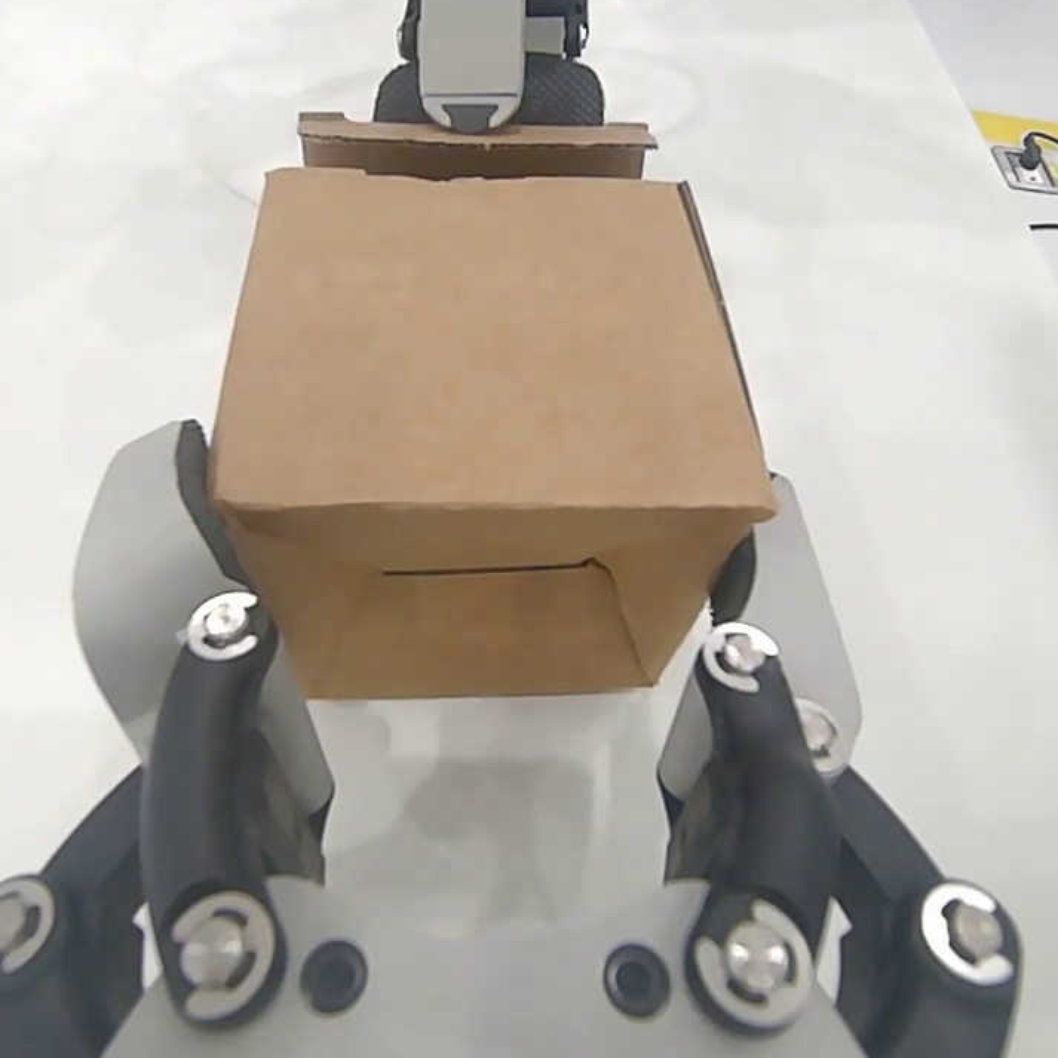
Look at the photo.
How long is the brown cardboard carton at pixel (491, 463) at its longest point?
A: 12 cm B: 4 cm C: 3 cm D: 7 cm
A
Ignore everything else; how wide is the brown cardboard carton at pixel (491, 463)?
A: 12 cm B: 17 cm C: 5 cm D: 8 cm
D
I'd like the distance from the camera to the brown cardboard carton at pixel (491, 463).
A: 21 cm B: 10 cm
B
